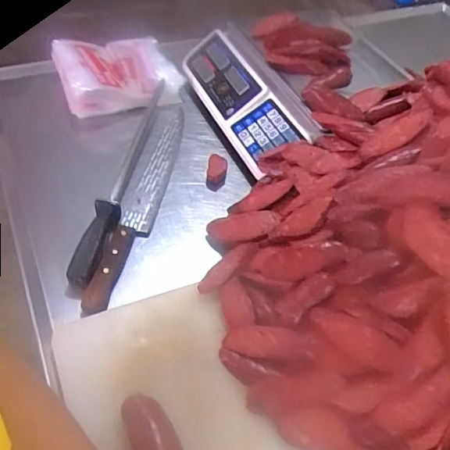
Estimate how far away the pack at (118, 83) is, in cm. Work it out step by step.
Edge pixels: (60, 80), (184, 77)
Physical span: about 20.7 cm
Apparent span = sqrt((184 - 60)^2 + (80 - 77)^2) = 124 px
Focal length: about 470 px
Depth = focal length * physical span / apparent span = 470 * 20.7 / 124 = 78.5 cm
